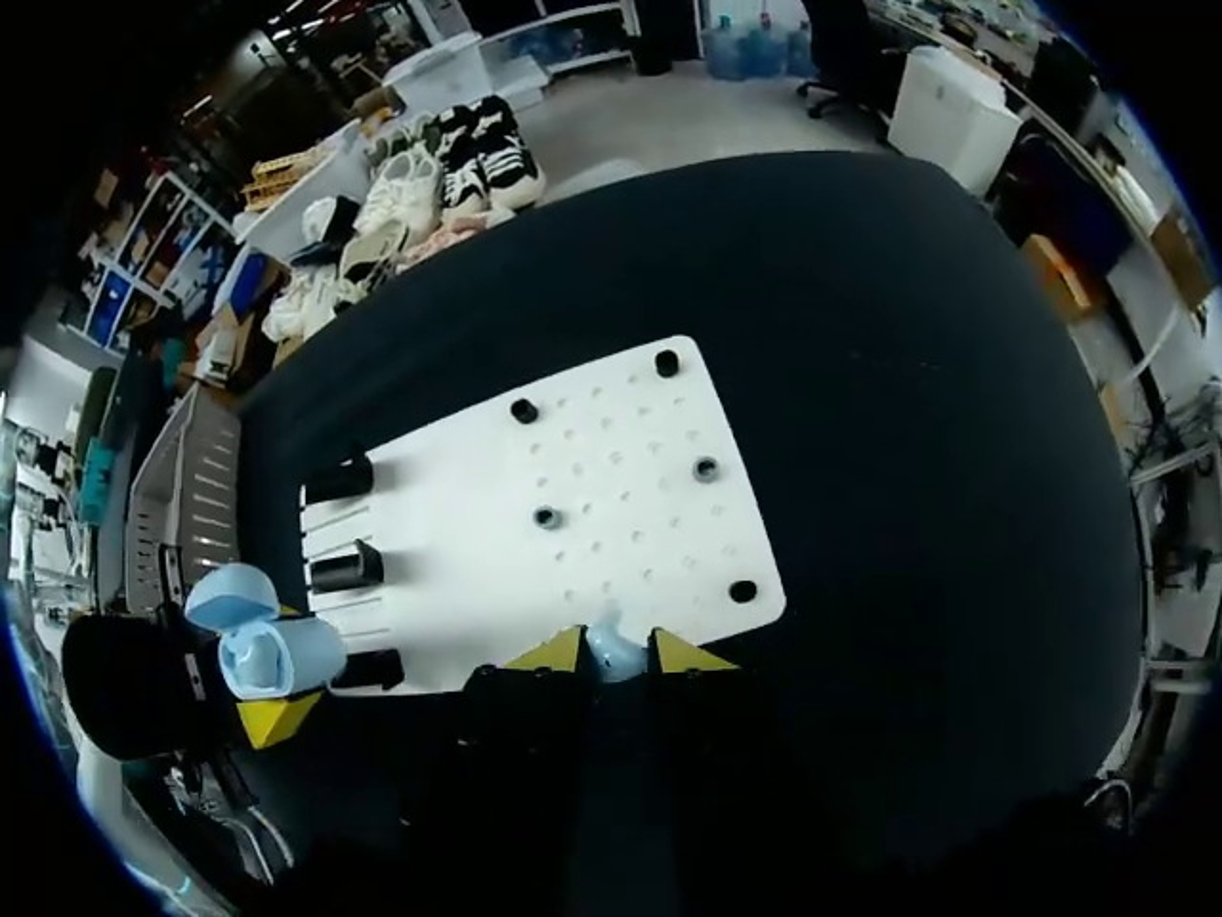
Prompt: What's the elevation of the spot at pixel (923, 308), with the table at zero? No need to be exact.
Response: 0 cm

